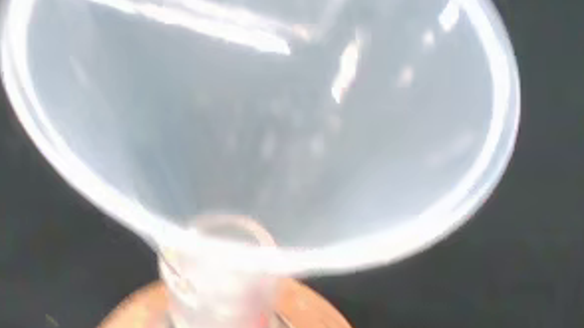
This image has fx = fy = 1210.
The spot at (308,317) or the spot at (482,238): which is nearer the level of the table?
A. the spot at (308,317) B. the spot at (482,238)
B. the spot at (482,238)
